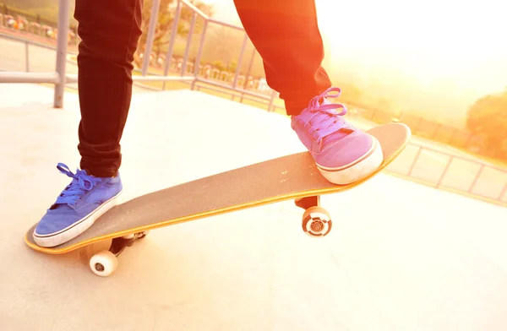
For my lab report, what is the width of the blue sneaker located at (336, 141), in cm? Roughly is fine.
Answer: ~11 cm
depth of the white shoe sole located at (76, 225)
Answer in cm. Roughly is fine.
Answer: ~75 cm
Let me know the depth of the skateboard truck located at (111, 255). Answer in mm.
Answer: ~720 mm
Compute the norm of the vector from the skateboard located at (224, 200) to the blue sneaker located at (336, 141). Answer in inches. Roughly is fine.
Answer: ~11 in
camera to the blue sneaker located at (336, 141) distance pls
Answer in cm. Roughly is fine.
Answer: ~79 cm
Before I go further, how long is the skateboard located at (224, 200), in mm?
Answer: ~852 mm
